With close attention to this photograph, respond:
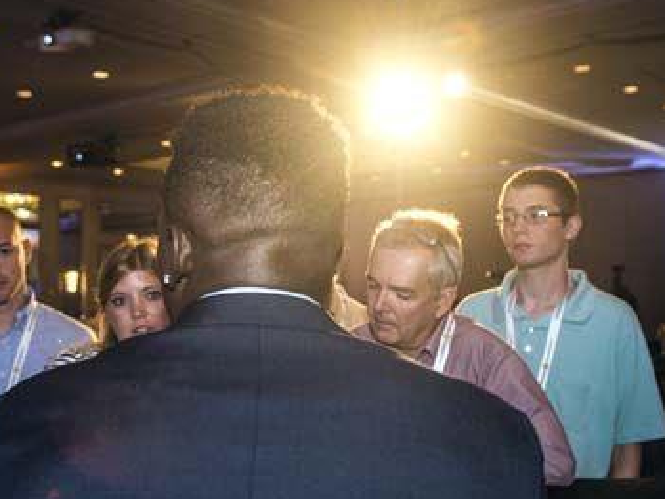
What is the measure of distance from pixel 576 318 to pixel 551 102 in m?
9.27

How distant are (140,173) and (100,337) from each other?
14604mm

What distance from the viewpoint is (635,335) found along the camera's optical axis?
3.18 metres

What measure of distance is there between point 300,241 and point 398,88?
897 centimetres

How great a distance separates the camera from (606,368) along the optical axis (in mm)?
3116

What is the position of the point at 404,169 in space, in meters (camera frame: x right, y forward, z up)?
(1.20, 16.30, 1.35)

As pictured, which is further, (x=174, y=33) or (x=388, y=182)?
(x=388, y=182)

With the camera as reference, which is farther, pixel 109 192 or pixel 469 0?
pixel 109 192

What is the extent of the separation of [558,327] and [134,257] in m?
1.40

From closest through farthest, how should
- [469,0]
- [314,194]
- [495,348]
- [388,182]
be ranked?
[314,194] → [495,348] → [469,0] → [388,182]

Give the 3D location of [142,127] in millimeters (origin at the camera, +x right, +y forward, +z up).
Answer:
(-2481, 12319, 1594)

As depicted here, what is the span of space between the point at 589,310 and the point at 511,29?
611cm

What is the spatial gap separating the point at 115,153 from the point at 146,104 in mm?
1202

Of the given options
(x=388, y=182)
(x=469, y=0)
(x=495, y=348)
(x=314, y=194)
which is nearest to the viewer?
(x=314, y=194)

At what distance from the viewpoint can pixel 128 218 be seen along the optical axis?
19.2m

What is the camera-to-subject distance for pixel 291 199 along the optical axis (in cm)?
108

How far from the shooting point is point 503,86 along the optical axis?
11.1 metres

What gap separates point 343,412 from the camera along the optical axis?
935 millimetres

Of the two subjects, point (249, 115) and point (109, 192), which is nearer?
point (249, 115)

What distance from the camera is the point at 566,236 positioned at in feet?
10.7

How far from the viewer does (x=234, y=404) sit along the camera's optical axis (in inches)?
36.1

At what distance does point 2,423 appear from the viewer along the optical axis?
96 cm

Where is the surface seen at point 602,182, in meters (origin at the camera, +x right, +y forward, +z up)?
(4.76, 17.33, 1.17)
